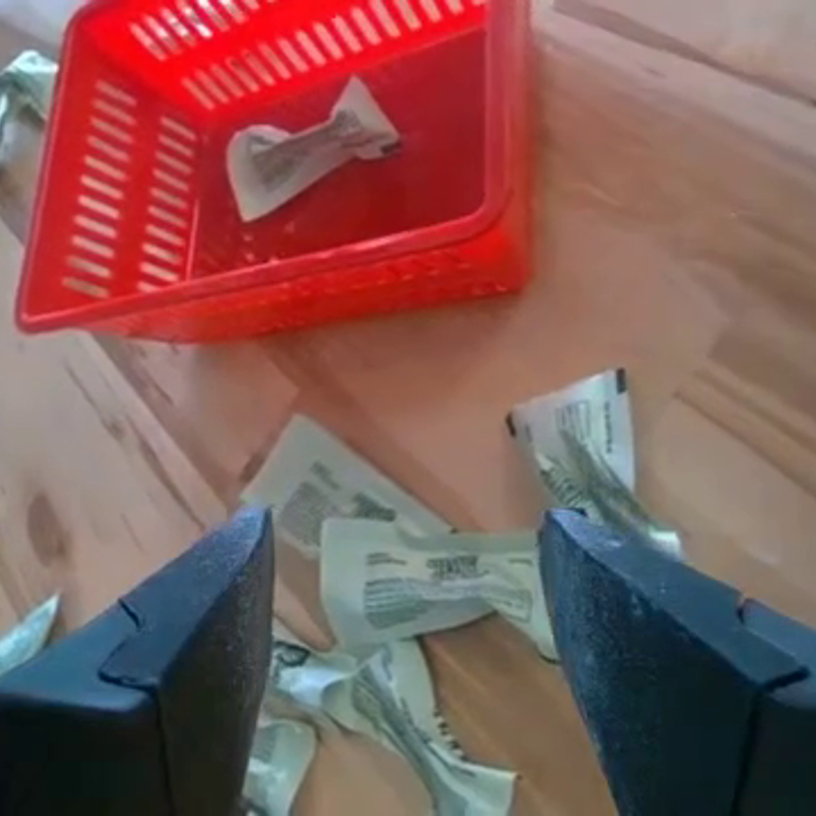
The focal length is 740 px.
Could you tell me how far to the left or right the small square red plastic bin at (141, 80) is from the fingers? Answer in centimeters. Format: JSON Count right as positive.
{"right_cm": -8.2}

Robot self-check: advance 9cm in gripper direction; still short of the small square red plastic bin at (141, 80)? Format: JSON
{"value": true}

